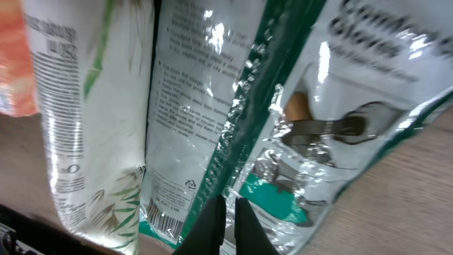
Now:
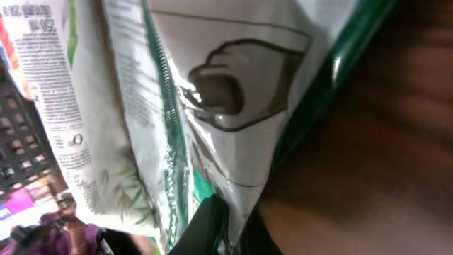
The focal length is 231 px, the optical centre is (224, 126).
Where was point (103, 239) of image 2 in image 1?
[17, 242]
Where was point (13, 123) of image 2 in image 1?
out of view
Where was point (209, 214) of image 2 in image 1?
on the gripper
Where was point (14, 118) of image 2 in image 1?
out of view
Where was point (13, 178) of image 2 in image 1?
out of view
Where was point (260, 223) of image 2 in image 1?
on the gripper
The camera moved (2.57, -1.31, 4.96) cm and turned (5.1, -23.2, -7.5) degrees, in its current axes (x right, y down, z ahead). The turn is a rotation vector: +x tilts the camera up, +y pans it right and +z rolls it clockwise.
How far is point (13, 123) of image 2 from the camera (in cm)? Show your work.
Same point in image 1: out of view, so can't triangulate
Depth by eye ~ 34.1 cm
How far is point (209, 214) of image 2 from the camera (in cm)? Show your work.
Same point in image 1: it moves with the camera, so can't triangulate
Depth by eye ~ 7.8 cm
